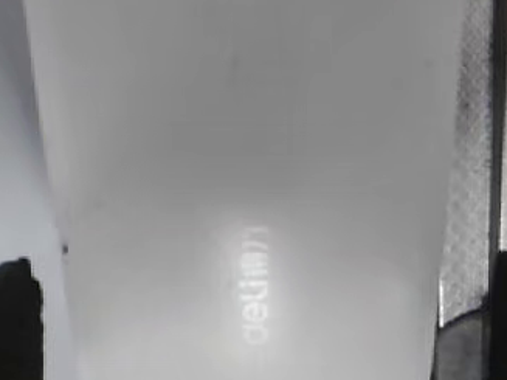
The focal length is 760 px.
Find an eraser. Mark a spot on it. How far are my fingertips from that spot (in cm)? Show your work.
Where the fingertips would meet: pixel (262, 309), depth ≈ 12.1 cm
Eraser: pixel (253, 180), depth ≈ 11.6 cm
Forward = object depth - fingertip depth = 11.6 - 12.1 = -0.5 cm
Right of the fingertips ≈ -0.1 cm
Down from the fingertips ≈ -2.1 cm
Straight-line distance = sqrt(forward^2 + right^2 + down^2) = sqrt((-0.5)^2 + (-0.1)^2 + (-2.1)^2) = 2.2 cm
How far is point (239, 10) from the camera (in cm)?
10.7
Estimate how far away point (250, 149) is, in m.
0.114
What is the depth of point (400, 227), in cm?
12.1
